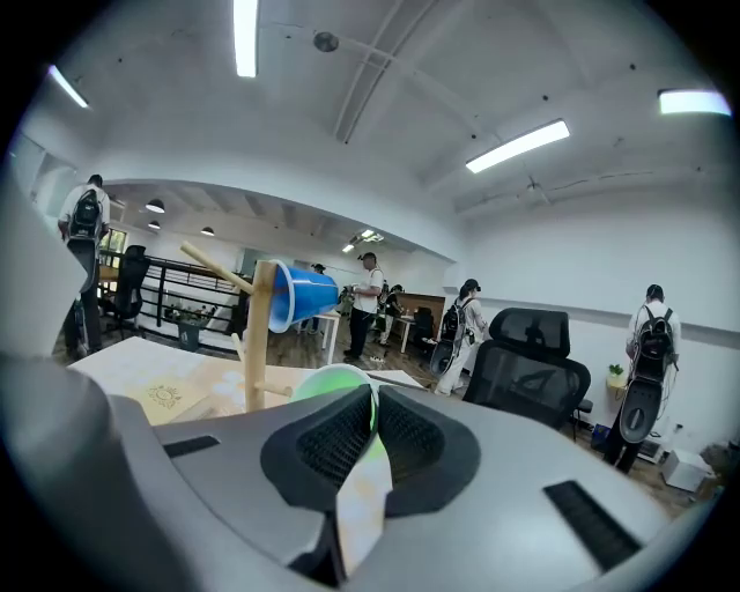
From where the picture was taken, the surface at (287, 186) is about 2.17 meters away.
In this photo, of the surface at (369, 349) and the surface at (524, 250), the more distant one is the surface at (369, 349).
The range from the camera to the green cup at (333, 383) is 0.12 meters.
The surface at (379, 192) lies at roughly 2.74 meters from the camera.
